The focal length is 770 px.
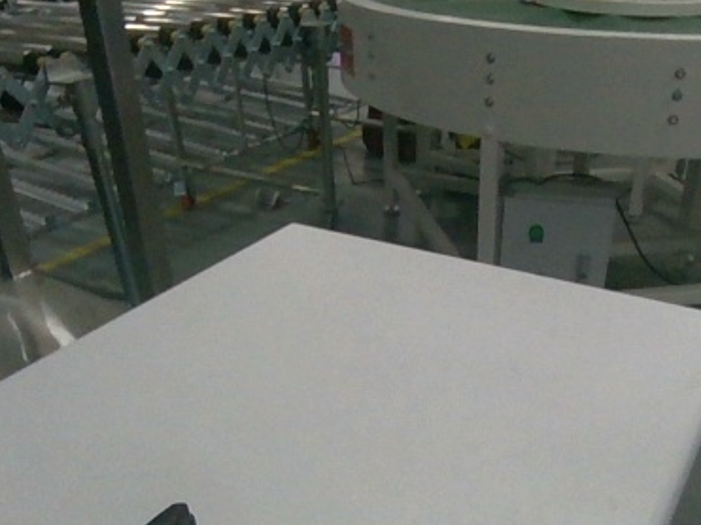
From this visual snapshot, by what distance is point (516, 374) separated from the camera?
1.898ft

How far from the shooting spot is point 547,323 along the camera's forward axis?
646mm

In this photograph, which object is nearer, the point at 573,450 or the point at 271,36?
the point at 573,450

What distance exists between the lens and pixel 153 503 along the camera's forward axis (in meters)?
0.480

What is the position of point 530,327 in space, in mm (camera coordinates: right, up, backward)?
(155, -56, -645)

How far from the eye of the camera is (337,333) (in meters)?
0.662

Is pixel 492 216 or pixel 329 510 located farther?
pixel 492 216

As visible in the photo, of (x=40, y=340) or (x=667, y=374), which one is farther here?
(x=40, y=340)

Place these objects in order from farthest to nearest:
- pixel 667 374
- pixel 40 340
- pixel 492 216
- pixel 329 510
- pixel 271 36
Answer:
pixel 271 36 → pixel 492 216 → pixel 40 340 → pixel 667 374 → pixel 329 510

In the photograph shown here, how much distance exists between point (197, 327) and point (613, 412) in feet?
1.198

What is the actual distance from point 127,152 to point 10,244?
459 millimetres

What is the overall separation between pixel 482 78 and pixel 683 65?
0.405m

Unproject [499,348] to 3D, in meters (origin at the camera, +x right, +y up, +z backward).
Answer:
(0.123, -0.071, -0.617)

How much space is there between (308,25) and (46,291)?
4.437 feet

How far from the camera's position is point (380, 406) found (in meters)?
0.556

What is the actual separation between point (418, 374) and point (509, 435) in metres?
0.102

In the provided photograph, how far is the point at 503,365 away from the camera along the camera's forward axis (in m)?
0.595

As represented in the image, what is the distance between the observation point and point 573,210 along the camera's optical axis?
170.3cm

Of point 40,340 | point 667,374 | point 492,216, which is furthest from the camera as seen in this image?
point 492,216

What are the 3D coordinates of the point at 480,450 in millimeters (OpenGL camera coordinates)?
(88, -127, -499)

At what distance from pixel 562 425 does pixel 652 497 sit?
0.090 meters

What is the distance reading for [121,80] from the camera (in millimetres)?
1080

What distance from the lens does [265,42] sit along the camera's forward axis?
2.325 m
